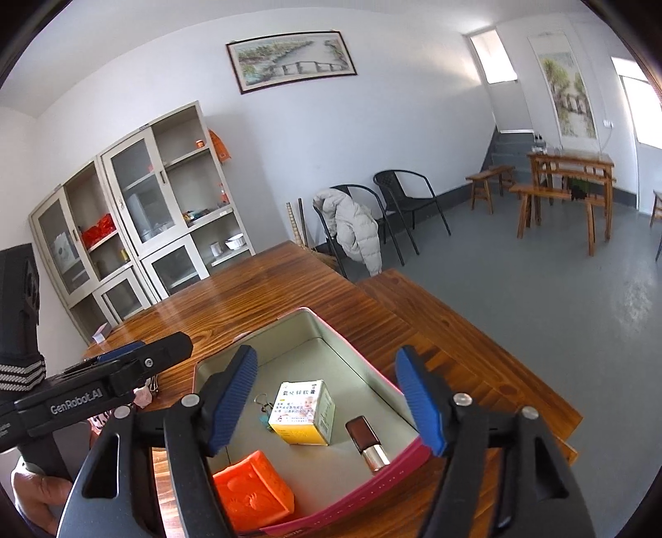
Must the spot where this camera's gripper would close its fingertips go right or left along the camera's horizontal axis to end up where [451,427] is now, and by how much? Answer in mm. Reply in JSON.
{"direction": "right", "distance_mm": 37}

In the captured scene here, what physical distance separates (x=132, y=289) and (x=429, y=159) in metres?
3.169

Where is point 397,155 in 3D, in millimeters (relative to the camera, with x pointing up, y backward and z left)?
(1346, -2351, -753)

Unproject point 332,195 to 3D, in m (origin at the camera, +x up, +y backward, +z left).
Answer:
(0.693, -1.892, -0.056)

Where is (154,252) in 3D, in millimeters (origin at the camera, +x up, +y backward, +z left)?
(215, -1424, 1135)

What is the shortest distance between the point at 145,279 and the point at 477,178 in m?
3.437

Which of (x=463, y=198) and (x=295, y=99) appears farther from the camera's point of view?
(x=463, y=198)

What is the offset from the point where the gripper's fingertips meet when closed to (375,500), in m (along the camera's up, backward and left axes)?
(-0.123, -0.006, -0.036)

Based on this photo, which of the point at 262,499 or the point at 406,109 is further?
the point at 406,109

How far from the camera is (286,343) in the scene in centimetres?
33.7

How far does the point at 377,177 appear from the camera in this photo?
2.300 metres

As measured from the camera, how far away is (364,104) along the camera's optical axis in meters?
2.047

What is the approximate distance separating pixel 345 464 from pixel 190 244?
168.5 cm

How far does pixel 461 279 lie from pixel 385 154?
1469 mm

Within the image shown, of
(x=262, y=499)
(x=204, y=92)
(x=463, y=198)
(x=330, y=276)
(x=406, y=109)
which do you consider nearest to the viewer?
(x=262, y=499)

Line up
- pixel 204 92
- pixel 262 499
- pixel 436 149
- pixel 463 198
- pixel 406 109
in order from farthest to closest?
pixel 463 198 > pixel 436 149 > pixel 406 109 > pixel 204 92 > pixel 262 499

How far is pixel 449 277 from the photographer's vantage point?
172.5cm

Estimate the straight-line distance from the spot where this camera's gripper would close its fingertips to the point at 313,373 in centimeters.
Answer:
17.9

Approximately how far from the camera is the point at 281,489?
5.55 inches

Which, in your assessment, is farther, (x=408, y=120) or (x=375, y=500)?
(x=408, y=120)

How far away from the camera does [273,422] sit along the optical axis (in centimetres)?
19.2

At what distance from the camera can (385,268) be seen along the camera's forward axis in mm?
2082

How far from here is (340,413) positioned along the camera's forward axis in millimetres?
231

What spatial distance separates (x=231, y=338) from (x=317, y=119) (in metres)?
2.191

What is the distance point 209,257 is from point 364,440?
1.800 metres

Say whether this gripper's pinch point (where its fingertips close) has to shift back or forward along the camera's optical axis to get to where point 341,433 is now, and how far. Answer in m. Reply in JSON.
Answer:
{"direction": "forward", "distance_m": 0.079}

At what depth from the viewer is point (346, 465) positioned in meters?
0.177
